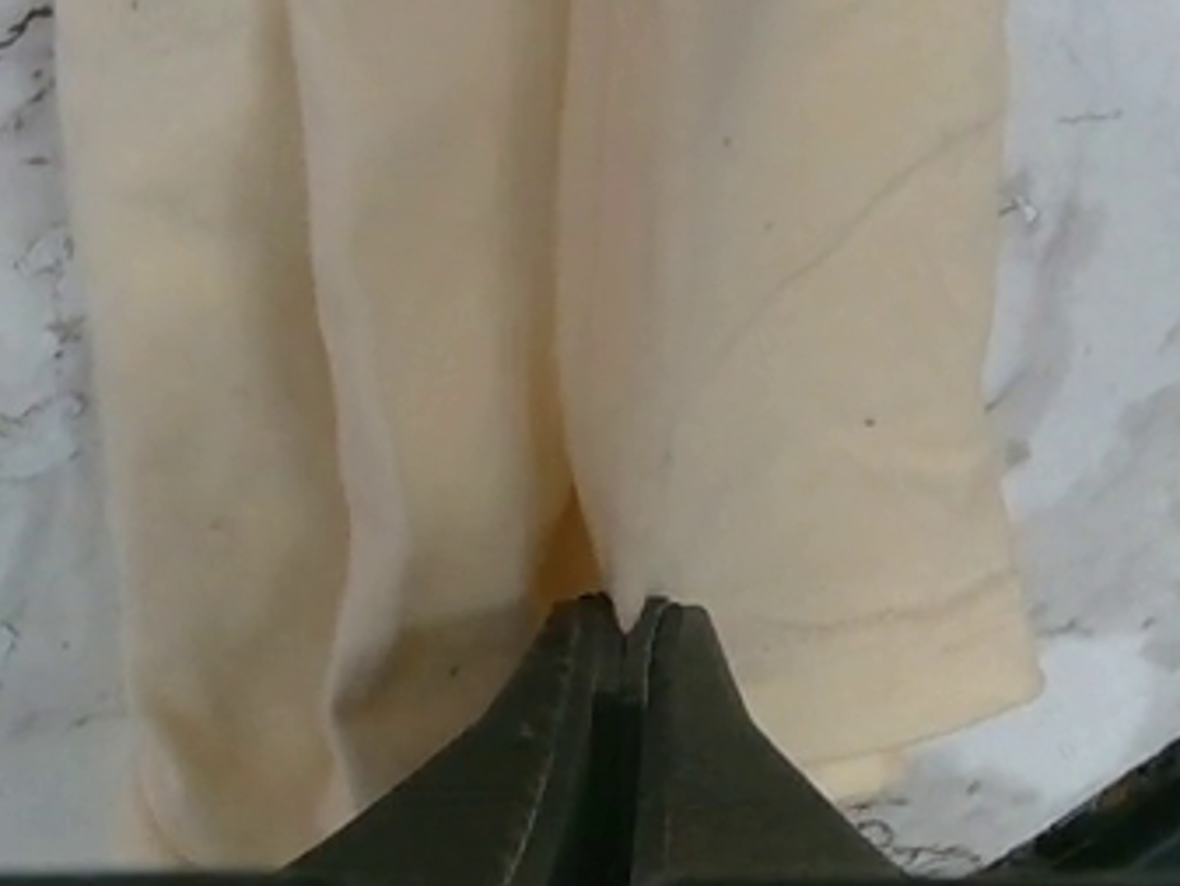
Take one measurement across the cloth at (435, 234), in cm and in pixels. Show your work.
Real span ≈ 10.2 cm
Edge pixels: (78, 234), (996, 234)
Apparent span = 996 − 78 = 918 px
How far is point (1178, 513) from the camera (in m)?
0.218
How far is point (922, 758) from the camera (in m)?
0.211
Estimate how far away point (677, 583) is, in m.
0.145
